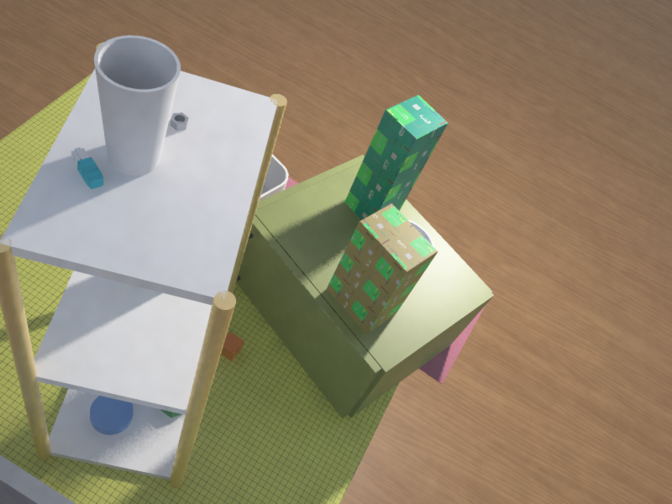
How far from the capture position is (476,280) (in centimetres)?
112.0

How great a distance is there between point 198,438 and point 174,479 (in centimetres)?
9.0

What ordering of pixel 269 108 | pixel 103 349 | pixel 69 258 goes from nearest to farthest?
pixel 69 258
pixel 269 108
pixel 103 349

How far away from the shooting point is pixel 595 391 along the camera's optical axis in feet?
7.005

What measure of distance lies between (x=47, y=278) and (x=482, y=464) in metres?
1.299

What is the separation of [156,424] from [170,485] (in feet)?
0.302

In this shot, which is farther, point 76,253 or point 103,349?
point 103,349

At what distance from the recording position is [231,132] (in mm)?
693

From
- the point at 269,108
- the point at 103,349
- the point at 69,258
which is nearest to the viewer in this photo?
the point at 69,258

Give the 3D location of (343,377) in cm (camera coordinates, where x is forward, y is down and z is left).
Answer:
(104.3, 19.5, -1.2)

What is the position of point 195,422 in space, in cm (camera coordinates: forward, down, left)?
(77.7, 19.7, 16.2)

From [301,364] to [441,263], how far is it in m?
0.291

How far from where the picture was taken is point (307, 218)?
3.604 feet

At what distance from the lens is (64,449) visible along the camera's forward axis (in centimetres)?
95.4

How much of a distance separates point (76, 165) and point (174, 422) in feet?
1.720

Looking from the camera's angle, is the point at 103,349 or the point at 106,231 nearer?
the point at 106,231

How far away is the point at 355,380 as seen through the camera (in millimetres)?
1019

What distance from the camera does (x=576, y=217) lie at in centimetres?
258.9

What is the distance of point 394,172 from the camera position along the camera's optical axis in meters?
1.018

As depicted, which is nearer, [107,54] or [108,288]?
[107,54]

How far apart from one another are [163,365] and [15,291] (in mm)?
235

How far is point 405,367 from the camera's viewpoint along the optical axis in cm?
107.4

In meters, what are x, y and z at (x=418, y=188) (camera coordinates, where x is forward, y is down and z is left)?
(2.446, -0.230, -0.300)
